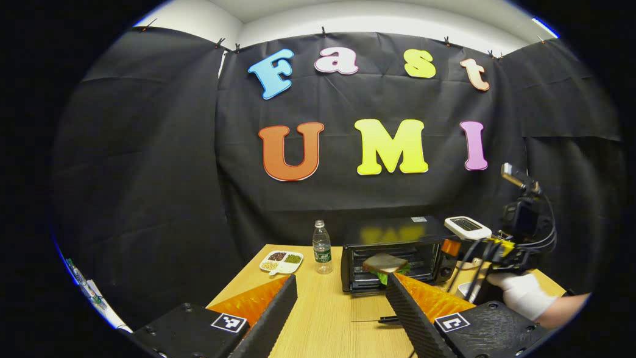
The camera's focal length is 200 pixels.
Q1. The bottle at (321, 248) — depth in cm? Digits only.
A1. 59.6

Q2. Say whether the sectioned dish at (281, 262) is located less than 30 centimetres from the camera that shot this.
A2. Nope

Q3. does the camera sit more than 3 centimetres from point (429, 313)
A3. Yep

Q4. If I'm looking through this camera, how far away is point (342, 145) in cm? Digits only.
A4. 85.4

